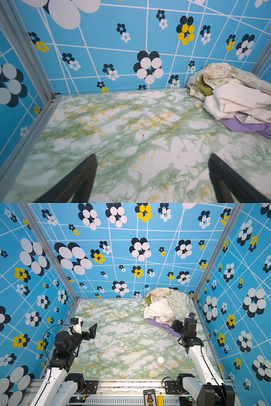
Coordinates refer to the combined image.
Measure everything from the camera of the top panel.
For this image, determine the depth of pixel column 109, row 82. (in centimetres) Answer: 60.2 centimetres
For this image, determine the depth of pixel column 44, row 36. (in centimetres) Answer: 45.8 centimetres
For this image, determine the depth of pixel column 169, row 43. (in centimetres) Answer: 51.5 centimetres
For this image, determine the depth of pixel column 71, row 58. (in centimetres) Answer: 51.2 centimetres
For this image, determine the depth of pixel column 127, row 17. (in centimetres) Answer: 44.0 centimetres
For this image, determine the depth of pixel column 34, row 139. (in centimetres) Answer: 42.2 centimetres
